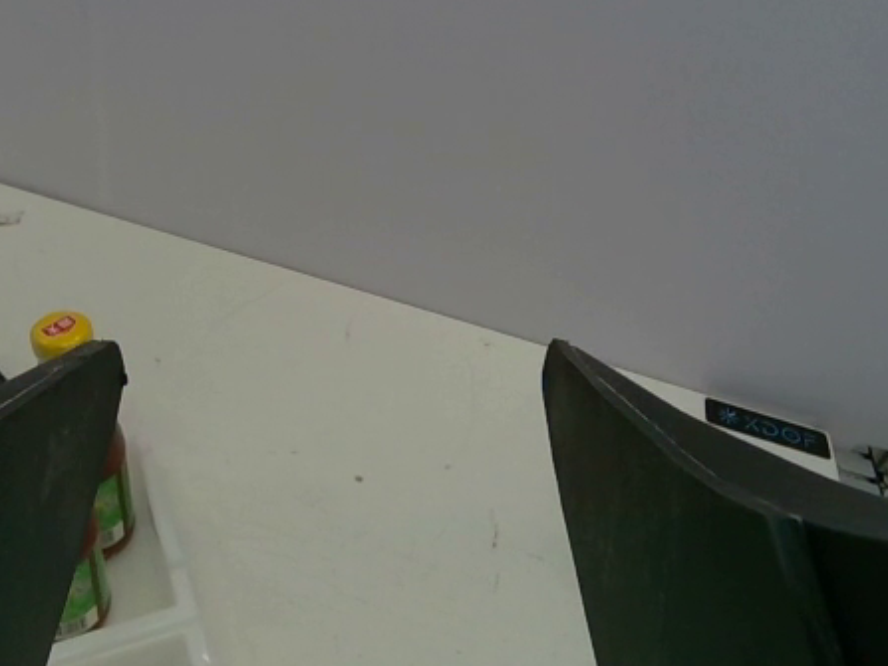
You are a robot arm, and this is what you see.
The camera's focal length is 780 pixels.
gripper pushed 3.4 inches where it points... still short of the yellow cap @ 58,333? Yes.
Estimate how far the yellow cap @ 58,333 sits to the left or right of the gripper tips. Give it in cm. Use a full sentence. Taken left-right from the claw, the yellow cap @ 58,333 is located 16.2 centimetres left.
